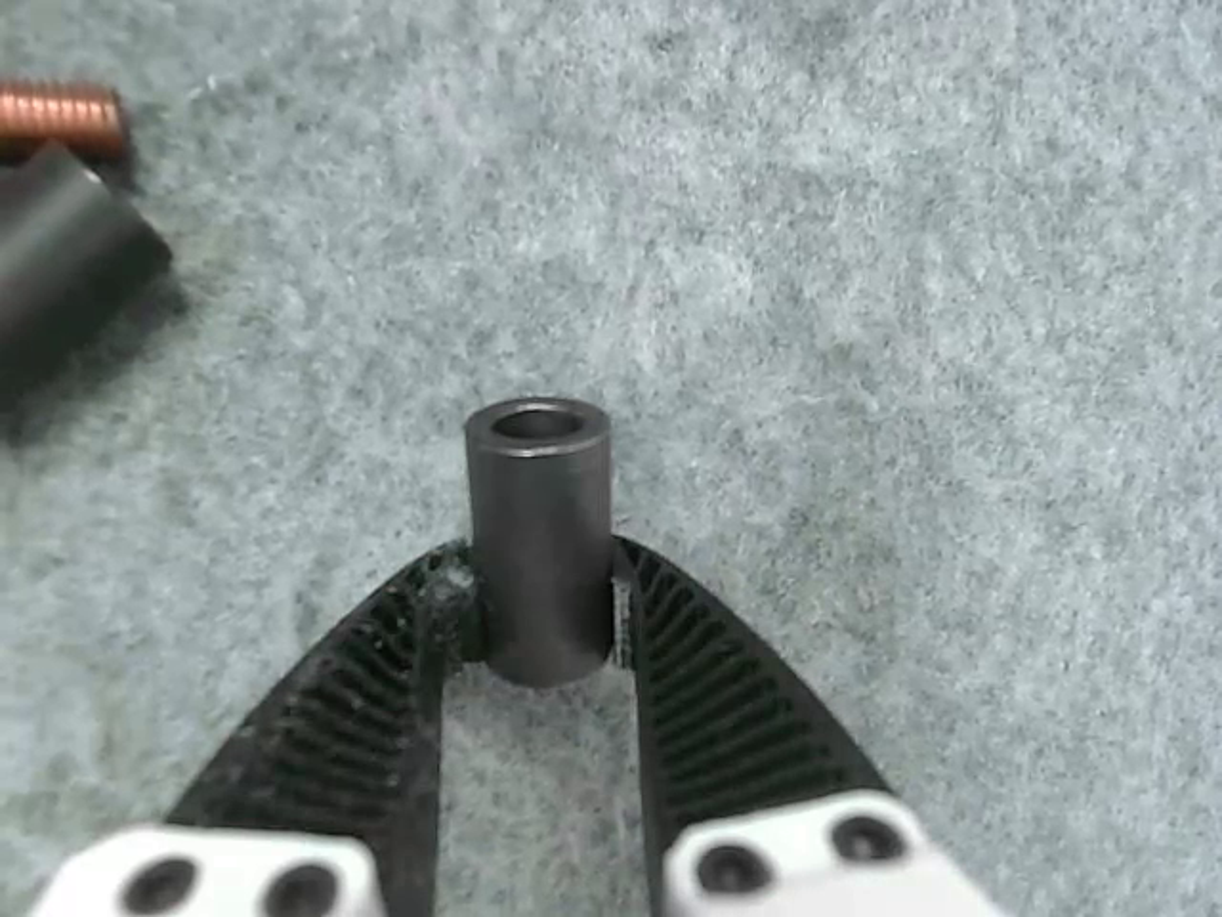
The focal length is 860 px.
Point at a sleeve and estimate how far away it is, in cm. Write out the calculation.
Position in the image: (543, 526)
Edges: (535, 397), (551, 687)
Size in pixels = sqrt((551 - 535)**2 + (687 - 397)**2) = 290 px
Physical size ~ 4.0 cm
Distance = focal length * physical size / size in pixels = 860 * 4.0 / 290 = 11.9 cm
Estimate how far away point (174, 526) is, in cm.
11.7
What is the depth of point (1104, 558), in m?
0.182
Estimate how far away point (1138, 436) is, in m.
0.185
